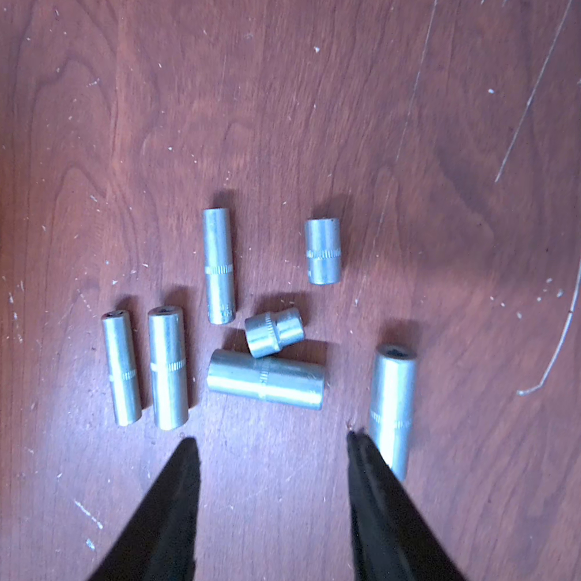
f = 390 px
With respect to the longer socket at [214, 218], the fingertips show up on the right side of the frame.
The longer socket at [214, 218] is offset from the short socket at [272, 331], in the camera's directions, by 23 mm left, 41 mm up and 4 mm forward.
